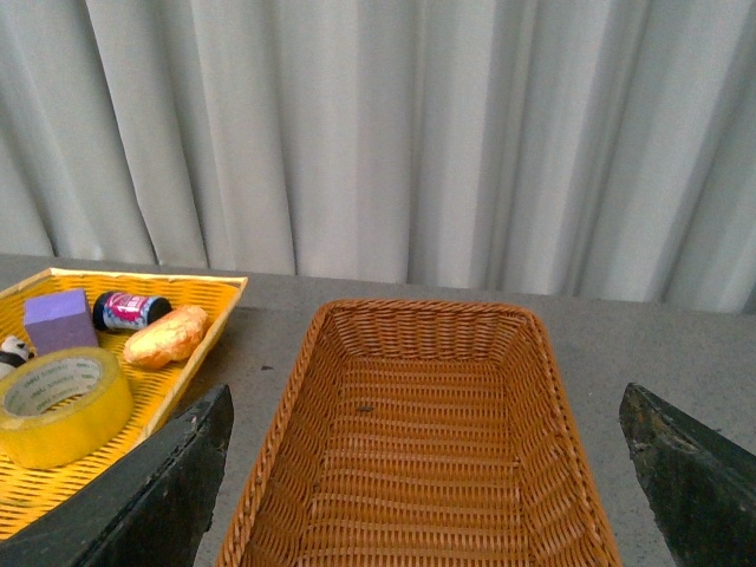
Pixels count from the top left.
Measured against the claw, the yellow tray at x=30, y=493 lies left.
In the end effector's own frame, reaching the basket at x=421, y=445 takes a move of 1.1 inches right, 10.3 inches down and 8.6 inches forward.
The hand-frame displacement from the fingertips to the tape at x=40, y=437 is 11.5 inches left, 9.2 inches down and 7.9 inches forward.
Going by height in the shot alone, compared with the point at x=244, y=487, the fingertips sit higher.
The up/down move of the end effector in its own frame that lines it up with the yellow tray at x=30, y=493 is 10.7 inches down.
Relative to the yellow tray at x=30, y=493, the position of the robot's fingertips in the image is higher.
